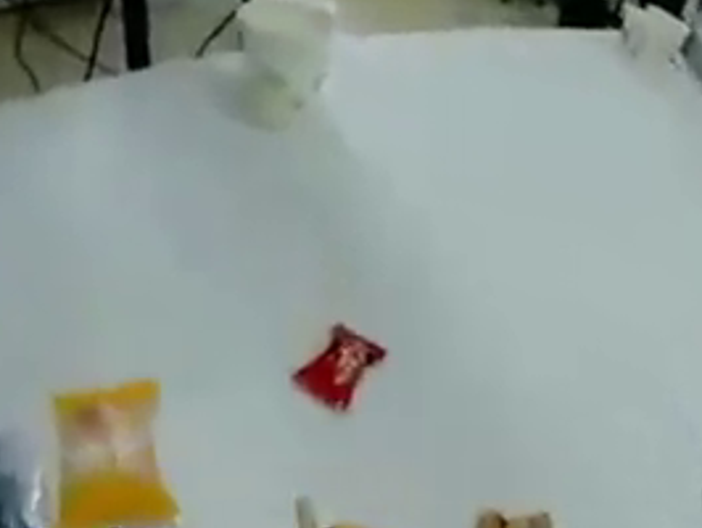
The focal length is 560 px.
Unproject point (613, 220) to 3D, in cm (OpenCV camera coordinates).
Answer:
(22.0, -3.5, 42.9)

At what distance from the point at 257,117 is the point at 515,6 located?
3211mm

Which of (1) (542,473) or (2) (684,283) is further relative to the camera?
(2) (684,283)

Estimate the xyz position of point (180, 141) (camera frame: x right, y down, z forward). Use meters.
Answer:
(-0.121, -0.090, 0.385)

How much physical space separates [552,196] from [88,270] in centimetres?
34.5

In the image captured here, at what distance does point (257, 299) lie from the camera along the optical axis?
304mm

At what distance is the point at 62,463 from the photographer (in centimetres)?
20.8

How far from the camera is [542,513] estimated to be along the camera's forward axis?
0.826 feet

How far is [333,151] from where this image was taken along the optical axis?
408 millimetres

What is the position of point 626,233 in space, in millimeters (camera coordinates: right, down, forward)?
(230, -25, 423)

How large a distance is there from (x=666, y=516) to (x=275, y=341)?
251 mm

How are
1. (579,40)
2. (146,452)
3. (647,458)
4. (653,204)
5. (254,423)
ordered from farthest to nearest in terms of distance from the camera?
(579,40)
(653,204)
(647,458)
(254,423)
(146,452)

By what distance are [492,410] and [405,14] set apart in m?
2.688

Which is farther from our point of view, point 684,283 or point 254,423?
point 684,283

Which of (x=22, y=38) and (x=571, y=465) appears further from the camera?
(x=22, y=38)

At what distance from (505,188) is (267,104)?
0.190 m

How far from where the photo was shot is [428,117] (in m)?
0.468

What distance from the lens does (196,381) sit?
0.263m

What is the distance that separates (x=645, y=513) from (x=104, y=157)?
41.4cm

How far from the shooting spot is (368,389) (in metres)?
0.282

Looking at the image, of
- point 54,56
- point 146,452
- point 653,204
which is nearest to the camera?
point 146,452

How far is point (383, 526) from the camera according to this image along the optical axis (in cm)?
23.5

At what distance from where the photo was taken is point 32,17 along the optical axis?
2056mm
